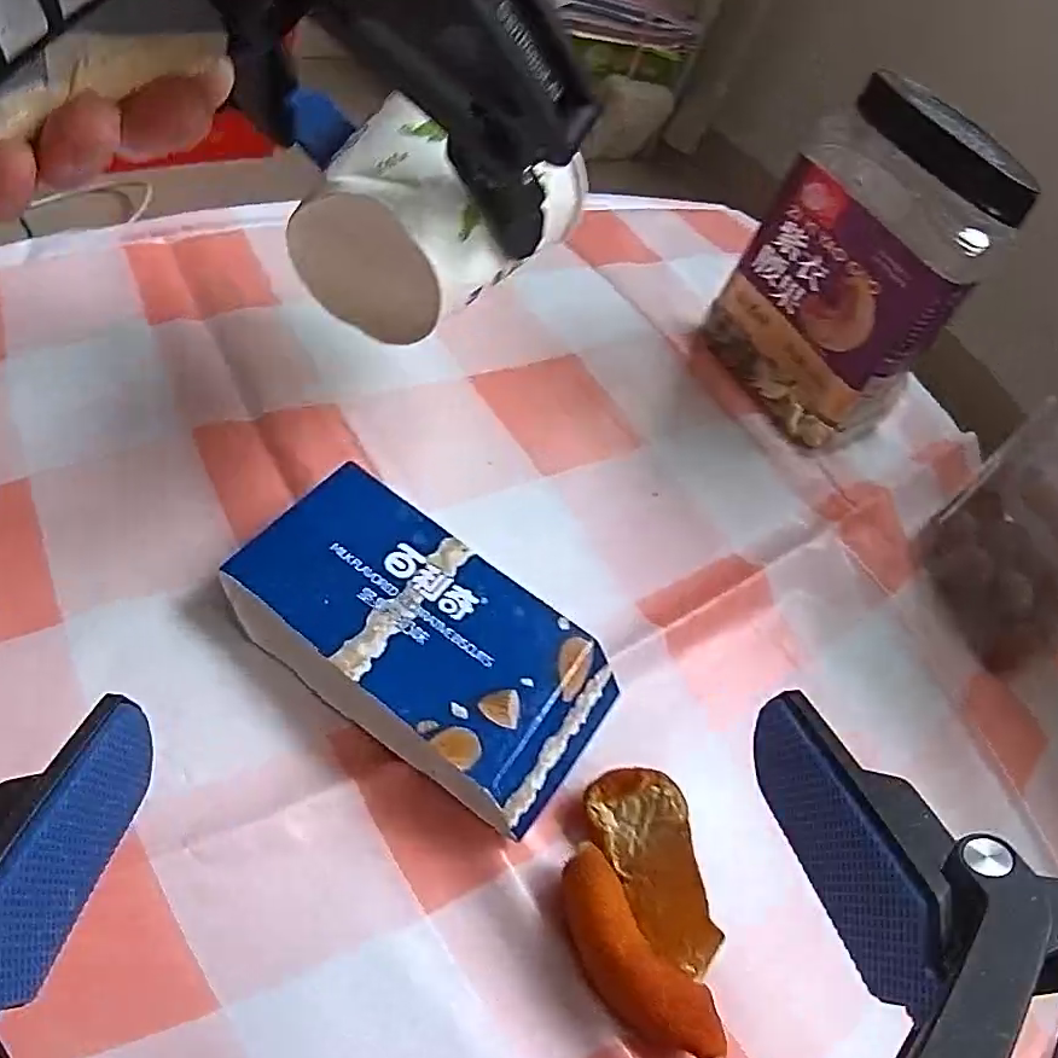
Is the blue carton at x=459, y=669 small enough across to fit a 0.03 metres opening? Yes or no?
No.
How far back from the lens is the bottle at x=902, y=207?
0.253 metres.
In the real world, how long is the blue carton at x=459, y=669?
0.107 metres.
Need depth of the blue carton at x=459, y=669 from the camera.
0.190 metres.
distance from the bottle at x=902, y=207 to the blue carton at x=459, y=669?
0.257 metres.
